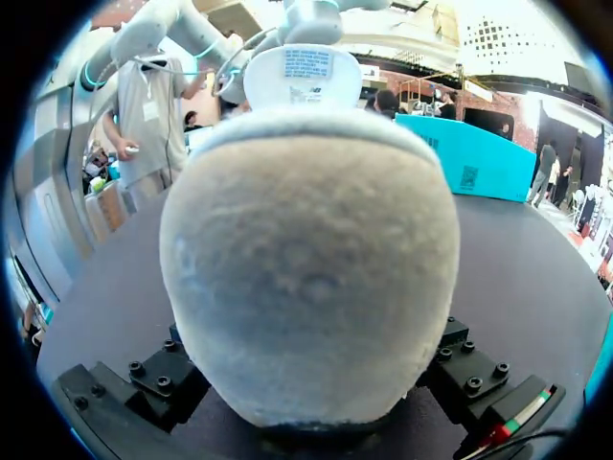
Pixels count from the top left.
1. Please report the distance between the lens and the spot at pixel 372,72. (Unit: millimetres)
roughly 4461mm
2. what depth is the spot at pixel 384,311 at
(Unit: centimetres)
roughly 4.0cm
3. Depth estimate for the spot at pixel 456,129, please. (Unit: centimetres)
roughly 27.0cm
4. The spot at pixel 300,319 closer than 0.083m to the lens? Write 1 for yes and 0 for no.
1
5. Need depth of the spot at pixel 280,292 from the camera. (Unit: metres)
roughly 0.037m
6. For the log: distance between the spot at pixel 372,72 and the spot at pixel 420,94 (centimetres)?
roughly 160.4cm
